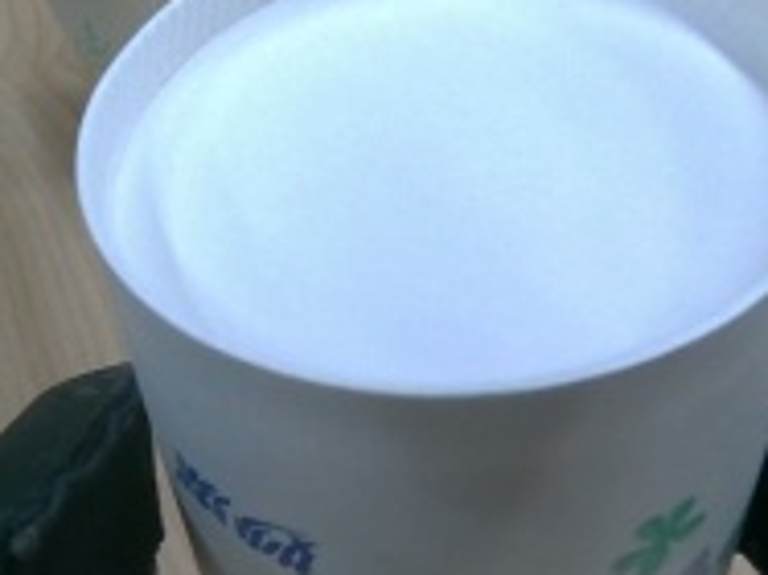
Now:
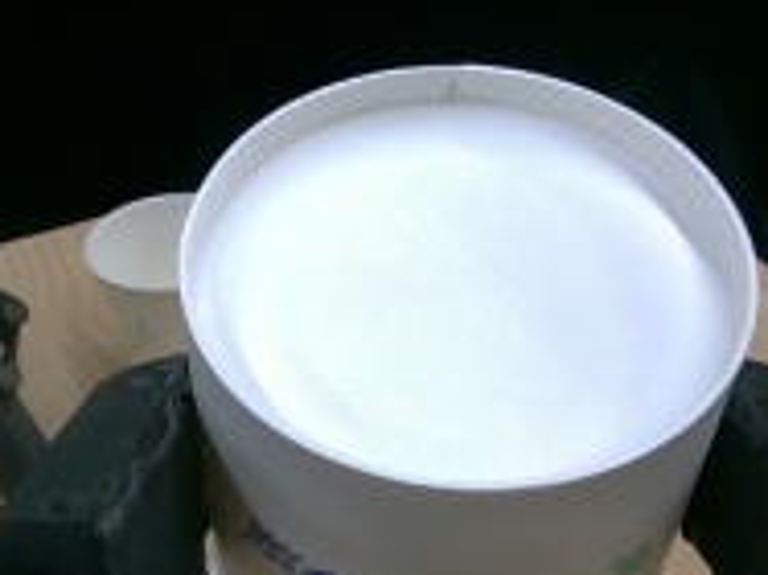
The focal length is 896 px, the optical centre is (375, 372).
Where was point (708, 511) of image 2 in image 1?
on the gripper
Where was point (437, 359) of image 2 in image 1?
moved
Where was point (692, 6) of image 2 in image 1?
out of view
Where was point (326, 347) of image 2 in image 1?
moved
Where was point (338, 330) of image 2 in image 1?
moved
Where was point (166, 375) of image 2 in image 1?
on the gripper
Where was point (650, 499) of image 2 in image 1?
on the gripper
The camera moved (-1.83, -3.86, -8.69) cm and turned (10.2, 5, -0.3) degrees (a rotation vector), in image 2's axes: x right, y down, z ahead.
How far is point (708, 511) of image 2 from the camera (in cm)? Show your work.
Same point in image 1: it moves with the camera, so can't triangulate
Depth ≈ 9.0 cm
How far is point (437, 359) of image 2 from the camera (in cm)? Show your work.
Same point in image 1: it moved, so can't triangulate
Depth ≈ 7.8 cm
